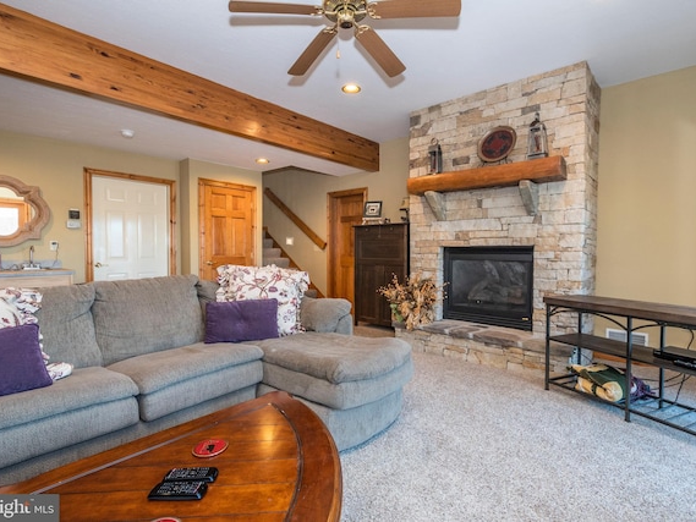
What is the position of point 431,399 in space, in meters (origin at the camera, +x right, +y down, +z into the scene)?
(0.60, 1.00, 2.73)

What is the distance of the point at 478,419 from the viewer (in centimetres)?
238

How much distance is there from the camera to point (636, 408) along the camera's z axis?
2.46m

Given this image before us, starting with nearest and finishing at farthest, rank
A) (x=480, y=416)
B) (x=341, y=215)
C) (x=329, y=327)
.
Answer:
(x=480, y=416), (x=329, y=327), (x=341, y=215)

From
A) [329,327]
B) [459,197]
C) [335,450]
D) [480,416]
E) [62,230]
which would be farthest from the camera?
[62,230]

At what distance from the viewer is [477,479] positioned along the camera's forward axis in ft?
5.79

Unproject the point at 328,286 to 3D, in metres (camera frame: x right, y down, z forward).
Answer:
(-0.31, 0.43, 6.39)

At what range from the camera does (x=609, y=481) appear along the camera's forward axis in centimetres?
173

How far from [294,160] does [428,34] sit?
2.86m

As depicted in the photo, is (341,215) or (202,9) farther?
(341,215)

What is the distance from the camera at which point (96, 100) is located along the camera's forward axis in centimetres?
341

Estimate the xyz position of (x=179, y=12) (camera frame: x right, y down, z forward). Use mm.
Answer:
(-1102, -1629, 2562)

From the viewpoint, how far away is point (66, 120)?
158 inches

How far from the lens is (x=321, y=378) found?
6.85 feet

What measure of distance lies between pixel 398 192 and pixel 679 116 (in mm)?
3067

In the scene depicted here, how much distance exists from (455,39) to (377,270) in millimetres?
2823

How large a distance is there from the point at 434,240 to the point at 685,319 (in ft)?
8.02

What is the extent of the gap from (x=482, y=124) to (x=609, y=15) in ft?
4.51

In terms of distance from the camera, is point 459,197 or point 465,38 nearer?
point 465,38

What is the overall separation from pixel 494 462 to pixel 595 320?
2.44 m

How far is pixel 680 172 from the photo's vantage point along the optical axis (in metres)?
3.19

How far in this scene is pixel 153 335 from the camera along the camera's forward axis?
260 cm

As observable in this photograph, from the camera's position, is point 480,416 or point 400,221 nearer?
point 480,416
